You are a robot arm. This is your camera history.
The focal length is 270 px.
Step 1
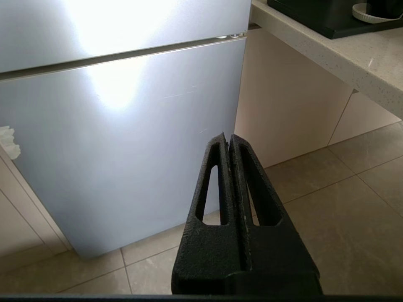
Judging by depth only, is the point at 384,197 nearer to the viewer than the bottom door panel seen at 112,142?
nope
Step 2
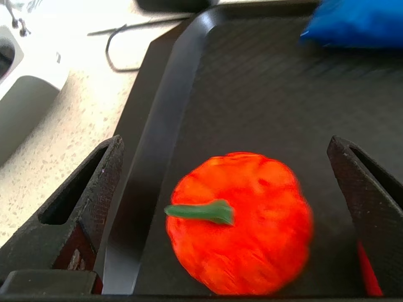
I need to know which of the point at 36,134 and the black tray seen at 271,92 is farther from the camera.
the point at 36,134
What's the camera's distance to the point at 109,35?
~31.3 cm
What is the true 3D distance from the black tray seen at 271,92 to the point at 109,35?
~20.3 cm
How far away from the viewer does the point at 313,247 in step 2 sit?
~16.9 cm
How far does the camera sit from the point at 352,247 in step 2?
~16.4 cm
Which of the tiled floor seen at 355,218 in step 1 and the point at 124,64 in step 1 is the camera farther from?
the tiled floor seen at 355,218 in step 1
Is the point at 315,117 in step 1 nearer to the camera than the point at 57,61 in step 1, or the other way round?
the point at 57,61 in step 1
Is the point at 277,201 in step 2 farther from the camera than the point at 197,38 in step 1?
nope
